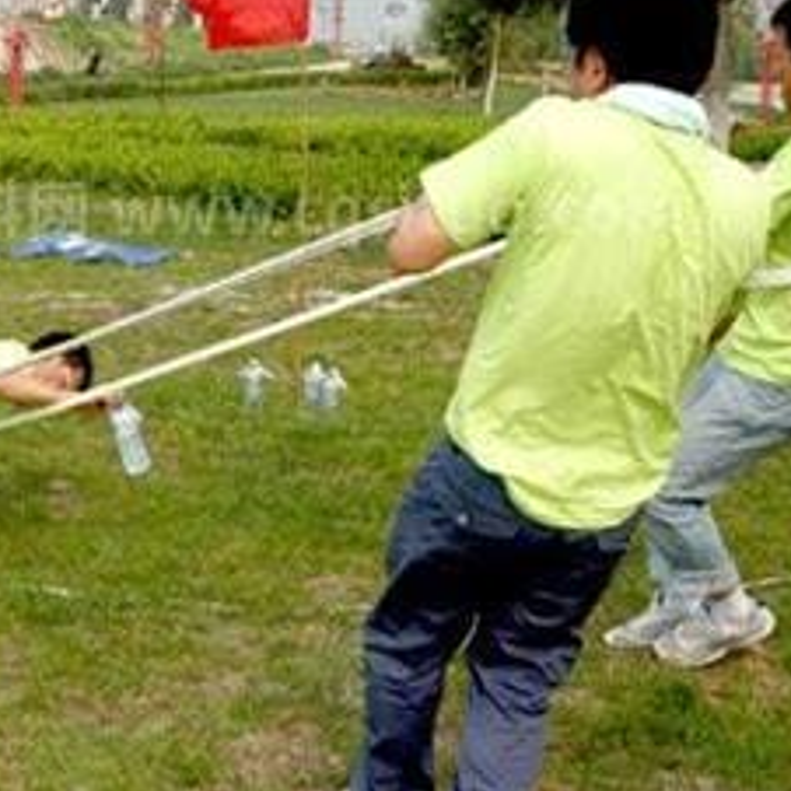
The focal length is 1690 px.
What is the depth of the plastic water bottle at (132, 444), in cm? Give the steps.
Edges: (121, 402), (140, 476)
True span: about 23.8 cm
Apparent span = sqrt((140 - 121)^2 + (476 - 402)^2) = 76 px
Distance from the camera = focal length * true span / apparent span = 1690 * 23.8 / 76 = 529.2 cm
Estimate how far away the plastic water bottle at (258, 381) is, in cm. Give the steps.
Edges: (255, 356), (255, 406)
True span: about 22.8 cm
Apparent span = 406 - 356 = 50 px
Distance from the camera = focal length * true span / apparent span = 1690 * 22.8 / 50 = 770.6 cm
